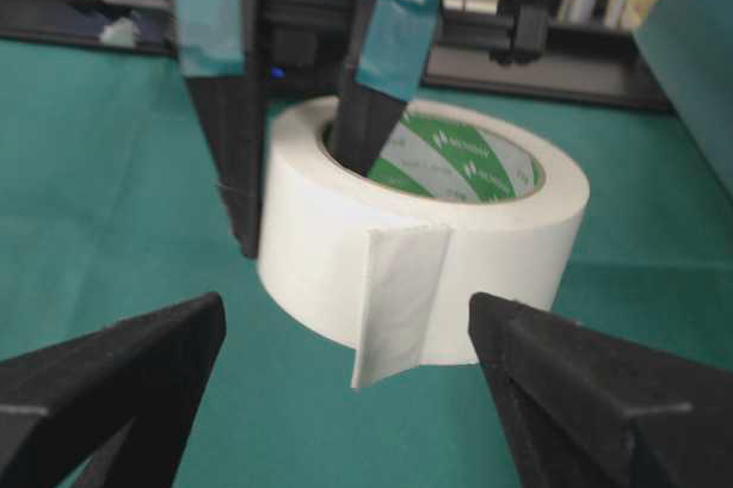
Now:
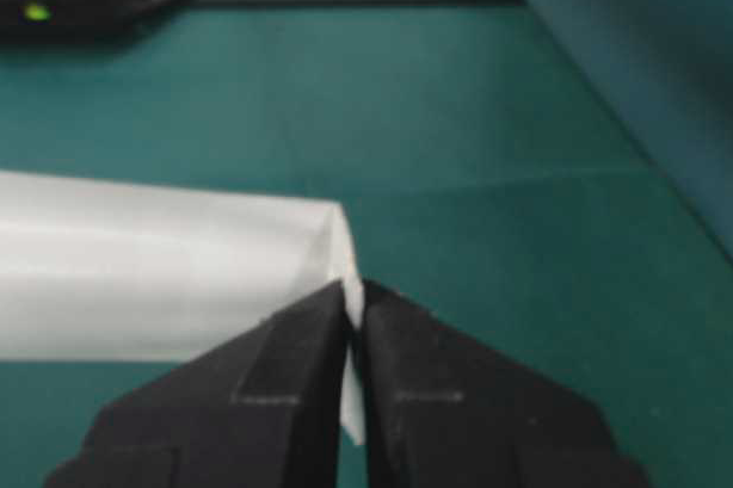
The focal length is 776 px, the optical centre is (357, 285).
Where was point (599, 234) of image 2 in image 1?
out of view
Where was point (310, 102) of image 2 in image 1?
hidden
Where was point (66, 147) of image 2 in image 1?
hidden
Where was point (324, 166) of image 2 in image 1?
hidden
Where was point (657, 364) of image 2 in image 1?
out of view
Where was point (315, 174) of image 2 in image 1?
hidden
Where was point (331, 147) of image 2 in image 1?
hidden
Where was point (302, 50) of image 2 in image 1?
hidden
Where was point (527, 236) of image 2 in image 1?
[699, 343]
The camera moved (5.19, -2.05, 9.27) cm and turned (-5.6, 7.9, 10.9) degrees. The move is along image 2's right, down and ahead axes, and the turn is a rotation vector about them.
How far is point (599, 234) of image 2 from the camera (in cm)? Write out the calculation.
Same point in image 1: out of view, so can't triangulate
Depth by eye ≈ 40.8 cm
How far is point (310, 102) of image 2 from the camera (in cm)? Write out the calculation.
Same point in image 1: hidden, so can't triangulate
Depth by eye ≈ 47.2 cm
